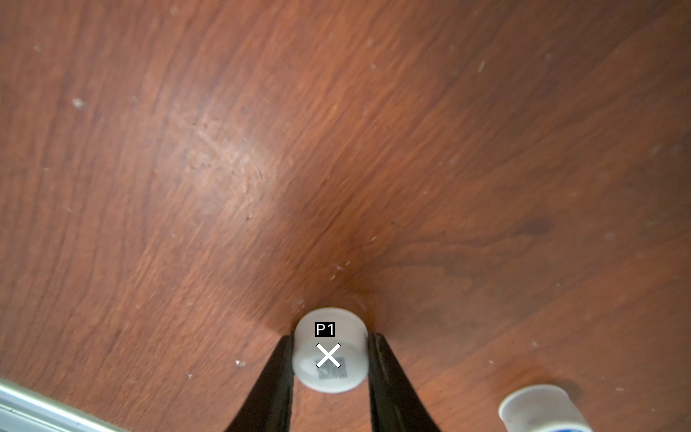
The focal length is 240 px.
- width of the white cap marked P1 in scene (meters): 0.026
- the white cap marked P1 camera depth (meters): 0.085
